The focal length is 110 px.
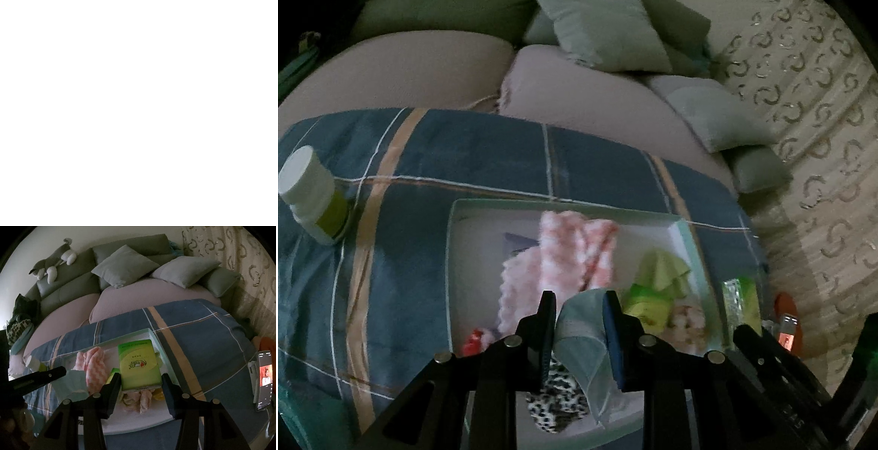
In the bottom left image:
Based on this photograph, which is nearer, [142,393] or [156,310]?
[142,393]

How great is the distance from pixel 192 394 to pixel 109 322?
360mm

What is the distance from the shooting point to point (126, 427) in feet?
0.545

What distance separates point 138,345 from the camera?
0.125m

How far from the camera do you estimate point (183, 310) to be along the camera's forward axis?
0.353 meters

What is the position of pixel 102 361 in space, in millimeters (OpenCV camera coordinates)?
(-89, 33, 241)

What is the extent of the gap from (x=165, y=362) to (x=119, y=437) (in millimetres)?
189

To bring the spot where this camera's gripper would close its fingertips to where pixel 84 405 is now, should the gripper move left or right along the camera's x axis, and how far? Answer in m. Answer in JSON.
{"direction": "left", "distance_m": 0.041}

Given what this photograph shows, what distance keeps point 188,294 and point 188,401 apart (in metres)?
0.532

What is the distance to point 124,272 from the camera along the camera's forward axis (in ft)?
1.901

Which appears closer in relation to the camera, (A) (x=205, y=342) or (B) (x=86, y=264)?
(A) (x=205, y=342)

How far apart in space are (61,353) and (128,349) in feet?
1.150

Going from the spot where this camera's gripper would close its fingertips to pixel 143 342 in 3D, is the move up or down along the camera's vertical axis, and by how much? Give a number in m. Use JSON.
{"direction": "up", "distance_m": 0.042}

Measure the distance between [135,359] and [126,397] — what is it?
111 mm

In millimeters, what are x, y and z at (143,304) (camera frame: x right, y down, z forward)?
(15, -191, 445)

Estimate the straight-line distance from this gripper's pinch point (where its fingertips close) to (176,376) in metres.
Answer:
0.121

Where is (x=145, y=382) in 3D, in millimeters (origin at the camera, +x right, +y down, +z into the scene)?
(6, 35, 104)

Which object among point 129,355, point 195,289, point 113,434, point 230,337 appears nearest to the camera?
point 129,355

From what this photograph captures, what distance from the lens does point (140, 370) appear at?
11.1cm

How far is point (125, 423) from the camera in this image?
171 millimetres

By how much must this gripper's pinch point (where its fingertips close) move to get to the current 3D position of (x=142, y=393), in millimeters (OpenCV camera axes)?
(3, 44, 44)

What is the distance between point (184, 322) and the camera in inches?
12.28

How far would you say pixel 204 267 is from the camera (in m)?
0.394

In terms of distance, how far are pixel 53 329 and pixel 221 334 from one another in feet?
2.669

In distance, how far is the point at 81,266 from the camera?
2.165 feet

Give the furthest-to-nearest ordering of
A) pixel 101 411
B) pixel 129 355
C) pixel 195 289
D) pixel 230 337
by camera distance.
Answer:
pixel 195 289, pixel 230 337, pixel 129 355, pixel 101 411
